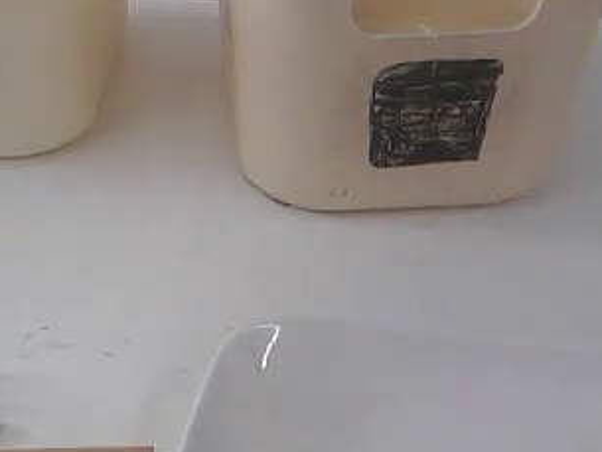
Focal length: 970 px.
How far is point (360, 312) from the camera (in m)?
0.43
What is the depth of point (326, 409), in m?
0.38
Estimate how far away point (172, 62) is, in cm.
66.0
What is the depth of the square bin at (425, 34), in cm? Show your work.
Physical span ≈ 16.0 cm
Edges: (227, 34), (595, 34)
Apparent span = 595 - 227 = 368 px
Depth = focal length · physical span / apparent span = 970 · 16.0 / 368 = 42.2 cm
